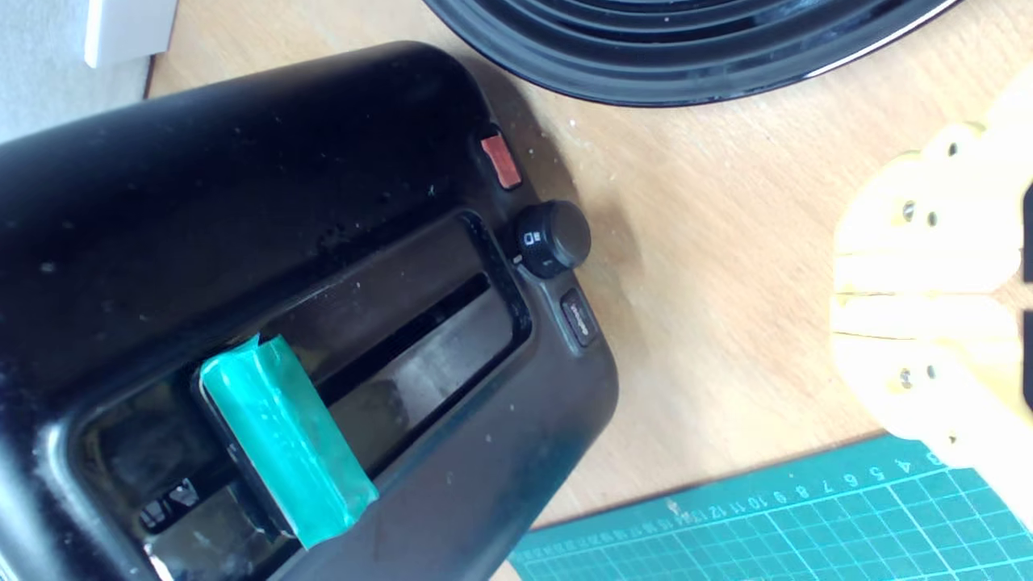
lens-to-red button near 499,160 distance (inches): 12
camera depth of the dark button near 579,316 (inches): 13
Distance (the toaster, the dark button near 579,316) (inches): 8
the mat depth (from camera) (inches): 15
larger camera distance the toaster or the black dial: black dial
